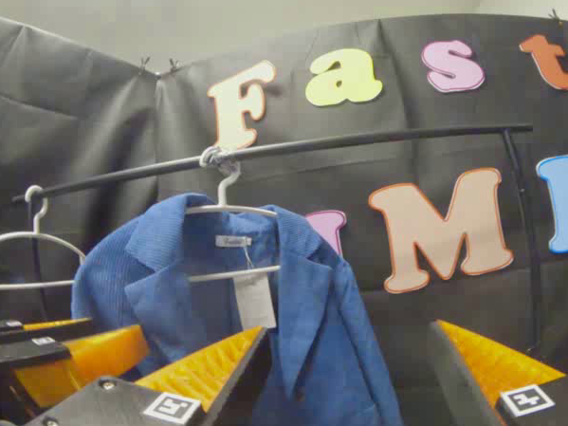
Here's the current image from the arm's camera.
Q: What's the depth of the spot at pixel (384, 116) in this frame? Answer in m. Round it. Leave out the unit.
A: 0.76
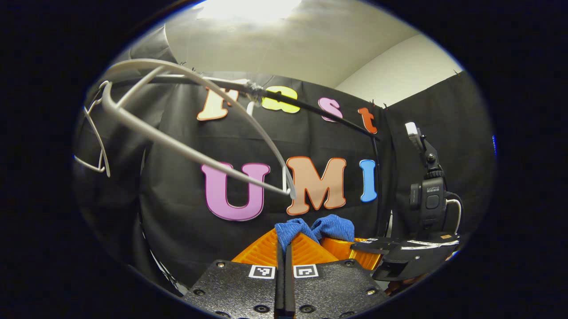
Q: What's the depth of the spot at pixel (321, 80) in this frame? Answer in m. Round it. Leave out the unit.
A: 1.89
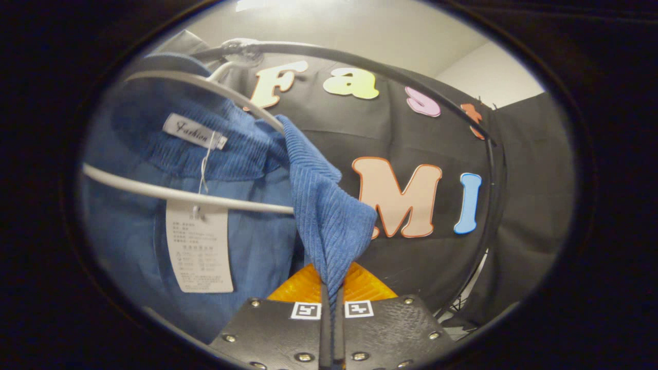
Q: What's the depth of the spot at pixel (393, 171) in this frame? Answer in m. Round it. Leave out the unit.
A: 0.49
